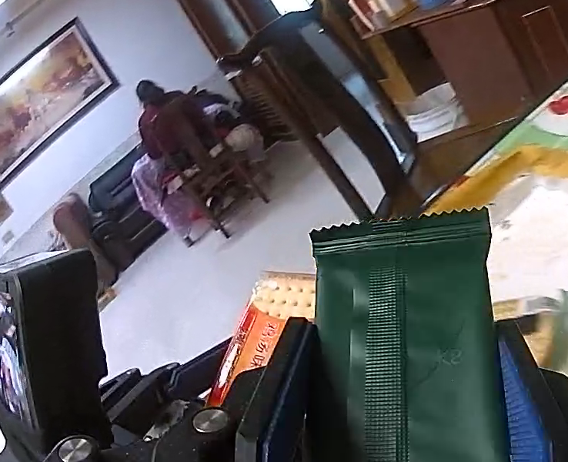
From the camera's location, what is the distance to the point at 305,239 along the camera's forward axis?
2.531 m

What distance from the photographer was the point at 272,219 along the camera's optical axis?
3105mm

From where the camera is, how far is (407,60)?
2082 millimetres

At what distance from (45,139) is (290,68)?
445.3cm

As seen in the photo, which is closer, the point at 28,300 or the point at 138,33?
the point at 28,300

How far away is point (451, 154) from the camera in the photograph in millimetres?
1152

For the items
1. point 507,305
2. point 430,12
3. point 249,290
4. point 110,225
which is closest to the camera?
point 507,305

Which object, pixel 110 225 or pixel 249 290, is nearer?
pixel 249 290

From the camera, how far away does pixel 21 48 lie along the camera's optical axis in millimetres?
4370

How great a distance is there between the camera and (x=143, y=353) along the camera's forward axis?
271.3cm

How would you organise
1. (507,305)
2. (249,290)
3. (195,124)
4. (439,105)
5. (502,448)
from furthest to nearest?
(195,124)
(249,290)
(439,105)
(507,305)
(502,448)

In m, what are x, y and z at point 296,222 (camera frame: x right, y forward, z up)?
(0.074, 2.791, 0.051)

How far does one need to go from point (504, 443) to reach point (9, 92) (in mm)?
5566

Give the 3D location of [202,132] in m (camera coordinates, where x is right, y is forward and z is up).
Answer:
(-0.590, 3.251, 0.675)

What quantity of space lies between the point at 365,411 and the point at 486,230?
5.7 centimetres

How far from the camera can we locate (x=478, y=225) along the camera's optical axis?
0.119 metres

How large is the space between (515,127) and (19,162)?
5230 millimetres

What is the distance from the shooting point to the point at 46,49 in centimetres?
447.4

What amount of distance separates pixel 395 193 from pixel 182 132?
229.8cm

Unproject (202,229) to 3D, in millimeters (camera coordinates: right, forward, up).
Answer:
(-652, 3723, 11)

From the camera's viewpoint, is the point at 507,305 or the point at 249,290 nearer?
the point at 507,305

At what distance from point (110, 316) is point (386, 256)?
3.944 metres

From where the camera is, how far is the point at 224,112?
348.8 cm
